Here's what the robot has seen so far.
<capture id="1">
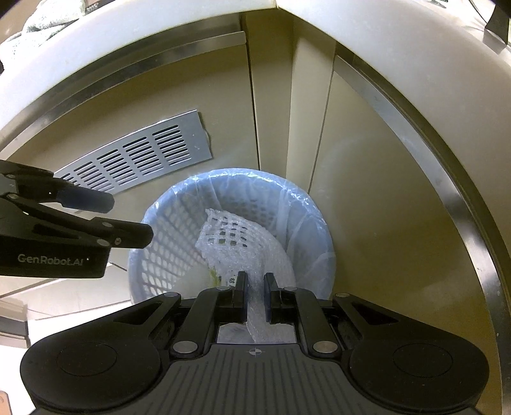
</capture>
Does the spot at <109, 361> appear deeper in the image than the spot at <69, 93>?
No
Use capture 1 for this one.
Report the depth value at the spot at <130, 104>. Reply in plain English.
Close to 8 inches.
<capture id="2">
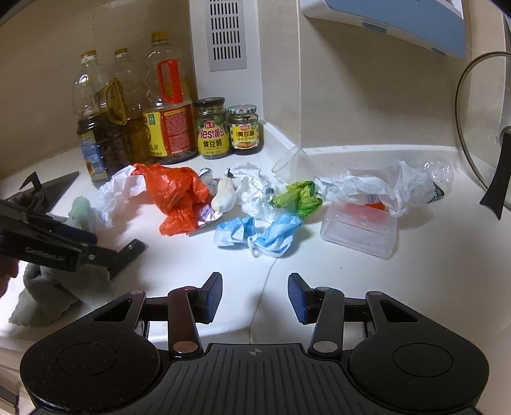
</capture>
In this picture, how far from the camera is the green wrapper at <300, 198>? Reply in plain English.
I'd estimate 11 inches.
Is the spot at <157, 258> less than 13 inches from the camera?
Yes
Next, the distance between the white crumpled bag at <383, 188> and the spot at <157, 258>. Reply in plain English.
Somewhere around 11 inches.
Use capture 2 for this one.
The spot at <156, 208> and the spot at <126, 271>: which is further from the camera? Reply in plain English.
The spot at <156, 208> lies farther out.
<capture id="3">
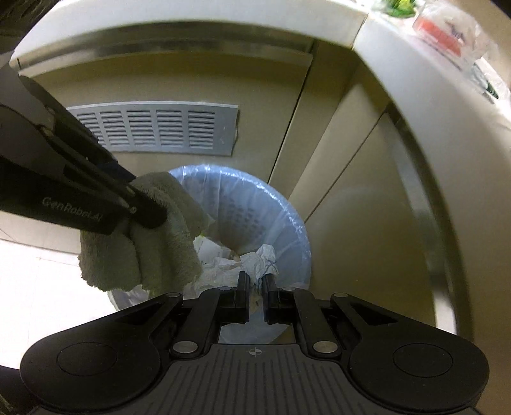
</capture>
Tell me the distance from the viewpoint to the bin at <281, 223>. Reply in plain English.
The depth is 12 inches.
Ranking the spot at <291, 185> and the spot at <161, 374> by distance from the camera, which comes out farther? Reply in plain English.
The farther one is the spot at <291, 185>.
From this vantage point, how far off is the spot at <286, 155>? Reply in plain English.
Roughly 12 inches.
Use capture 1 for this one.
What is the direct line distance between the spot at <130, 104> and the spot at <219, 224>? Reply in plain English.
About 6 inches.
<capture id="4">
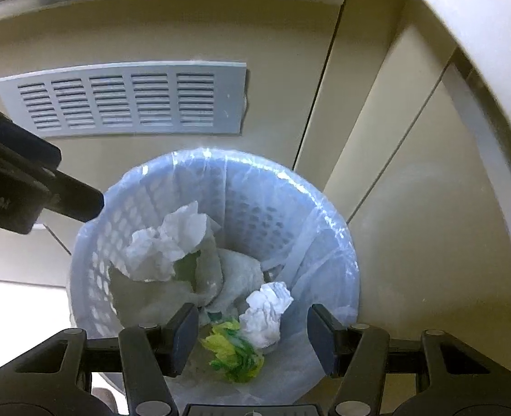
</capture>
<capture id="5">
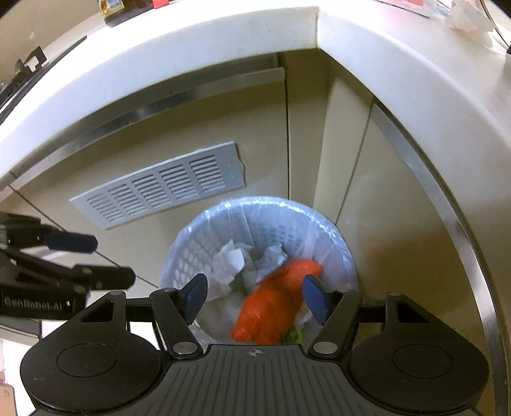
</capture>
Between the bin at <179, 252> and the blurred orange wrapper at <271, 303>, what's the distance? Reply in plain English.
Around 5 inches, point to point.
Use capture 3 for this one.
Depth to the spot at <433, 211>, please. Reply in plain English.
Roughly 4 inches from the viewpoint.
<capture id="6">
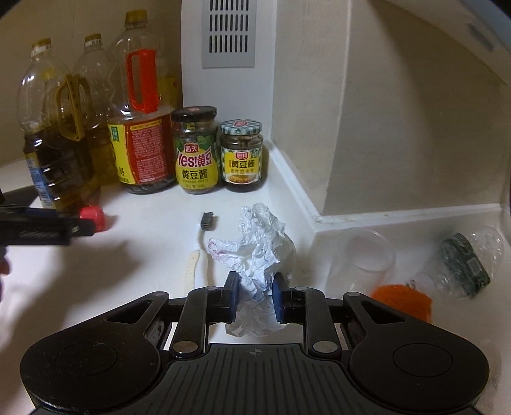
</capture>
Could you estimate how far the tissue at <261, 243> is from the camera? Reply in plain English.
It's about 5 inches away.
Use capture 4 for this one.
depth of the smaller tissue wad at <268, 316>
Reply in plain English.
I'd estimate 13 inches.
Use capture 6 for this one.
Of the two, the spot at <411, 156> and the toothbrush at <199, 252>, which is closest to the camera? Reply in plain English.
Looks like the spot at <411, 156>.
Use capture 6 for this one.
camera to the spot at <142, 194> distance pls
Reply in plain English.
The camera is 14 inches from the spot at <142, 194>.
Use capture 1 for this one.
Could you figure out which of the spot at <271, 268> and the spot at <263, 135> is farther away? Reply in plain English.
The more distant is the spot at <263, 135>.
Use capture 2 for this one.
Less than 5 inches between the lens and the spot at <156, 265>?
No
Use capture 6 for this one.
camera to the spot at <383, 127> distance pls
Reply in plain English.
Roughly 7 inches.
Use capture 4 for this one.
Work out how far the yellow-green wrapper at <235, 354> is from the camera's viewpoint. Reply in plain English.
It's 12 inches away.
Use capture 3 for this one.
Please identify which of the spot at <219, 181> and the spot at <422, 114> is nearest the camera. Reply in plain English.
It looks like the spot at <422, 114> is nearer.
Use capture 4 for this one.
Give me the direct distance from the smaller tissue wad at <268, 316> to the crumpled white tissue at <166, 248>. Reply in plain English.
approx 5 inches
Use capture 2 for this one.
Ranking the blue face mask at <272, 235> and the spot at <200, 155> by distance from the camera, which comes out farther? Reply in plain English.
The spot at <200, 155>, by depth.
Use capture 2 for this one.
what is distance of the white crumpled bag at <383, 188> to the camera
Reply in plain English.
Estimated at 9 inches.
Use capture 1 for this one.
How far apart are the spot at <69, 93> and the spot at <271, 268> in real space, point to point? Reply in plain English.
9 inches or so.
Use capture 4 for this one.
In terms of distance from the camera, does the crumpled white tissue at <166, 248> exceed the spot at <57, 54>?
Yes
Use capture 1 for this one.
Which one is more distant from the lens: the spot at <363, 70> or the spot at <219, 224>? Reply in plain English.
The more distant is the spot at <219, 224>.
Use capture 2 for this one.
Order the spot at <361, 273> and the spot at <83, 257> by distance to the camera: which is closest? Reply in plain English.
That's the spot at <83, 257>.
